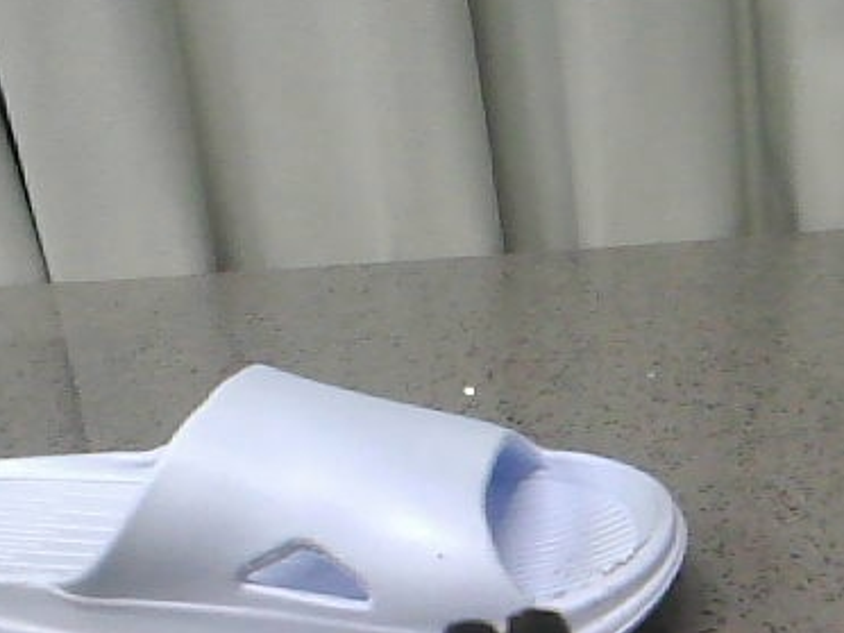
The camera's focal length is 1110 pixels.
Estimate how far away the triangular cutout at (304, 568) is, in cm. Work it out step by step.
Actual size ≈ 2.5 cm
Opposite edges: (252, 560), (359, 578)
Size in the image = sqrt((359 - 252)^2 + (578 - 560)^2) = 109 px
Depth = focal length * actual size / size in the image = 1110 * 2.5 / 109 = 25.5 cm
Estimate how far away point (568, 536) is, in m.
0.296
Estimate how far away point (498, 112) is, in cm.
62.4
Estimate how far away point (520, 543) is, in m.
0.295
